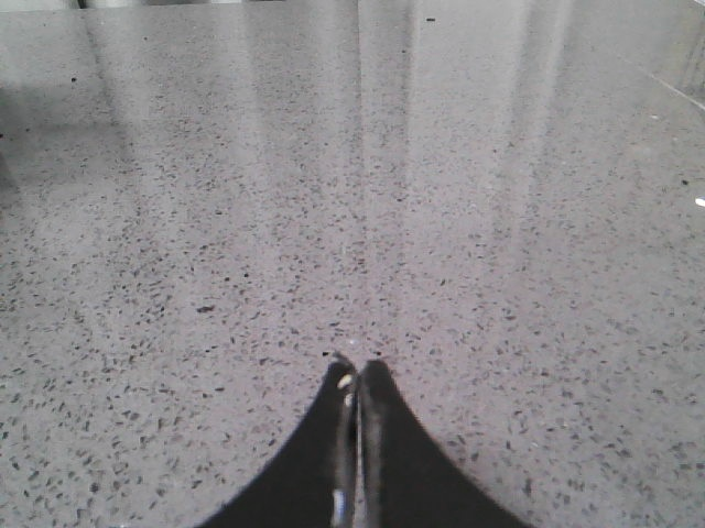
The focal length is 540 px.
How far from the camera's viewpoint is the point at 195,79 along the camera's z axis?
15.49 inches

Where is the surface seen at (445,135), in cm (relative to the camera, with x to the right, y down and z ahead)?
(5.2, -6.8, 31.5)

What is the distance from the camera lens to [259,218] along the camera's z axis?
24.6 centimetres

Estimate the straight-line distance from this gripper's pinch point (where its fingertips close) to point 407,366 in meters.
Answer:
0.059

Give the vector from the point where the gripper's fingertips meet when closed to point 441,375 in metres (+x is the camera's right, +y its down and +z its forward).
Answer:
(0.026, 0.007, 0.054)

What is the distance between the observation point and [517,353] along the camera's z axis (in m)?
0.178

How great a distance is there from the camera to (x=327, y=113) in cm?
34.1

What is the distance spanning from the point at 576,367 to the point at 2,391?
179mm

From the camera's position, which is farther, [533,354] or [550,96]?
[550,96]

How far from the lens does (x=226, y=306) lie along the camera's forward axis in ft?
0.649

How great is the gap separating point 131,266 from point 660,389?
0.633ft

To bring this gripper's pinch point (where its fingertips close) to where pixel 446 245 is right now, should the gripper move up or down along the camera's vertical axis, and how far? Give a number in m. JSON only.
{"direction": "up", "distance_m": 0.035}

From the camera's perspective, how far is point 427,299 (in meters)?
0.200

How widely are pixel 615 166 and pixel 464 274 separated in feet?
0.417

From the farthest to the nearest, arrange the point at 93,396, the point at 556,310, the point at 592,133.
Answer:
the point at 592,133 → the point at 556,310 → the point at 93,396

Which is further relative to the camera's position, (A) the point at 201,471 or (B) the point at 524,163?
(B) the point at 524,163

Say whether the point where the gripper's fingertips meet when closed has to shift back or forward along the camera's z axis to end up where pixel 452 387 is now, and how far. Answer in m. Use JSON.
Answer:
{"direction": "forward", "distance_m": 0.050}

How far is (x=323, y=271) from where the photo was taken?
214mm

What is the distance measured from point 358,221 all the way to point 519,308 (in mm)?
82

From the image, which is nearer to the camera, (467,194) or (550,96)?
(467,194)

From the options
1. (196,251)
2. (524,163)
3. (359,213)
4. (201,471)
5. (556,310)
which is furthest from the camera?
(524,163)

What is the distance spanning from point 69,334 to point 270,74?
27.0 centimetres

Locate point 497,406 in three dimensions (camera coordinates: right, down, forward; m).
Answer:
(0.042, 0.046, 0.162)

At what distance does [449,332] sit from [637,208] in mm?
124

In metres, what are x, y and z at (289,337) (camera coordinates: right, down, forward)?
(-0.023, 0.029, 0.185)

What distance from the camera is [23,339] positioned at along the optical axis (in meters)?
0.185

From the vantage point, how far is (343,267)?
215 mm
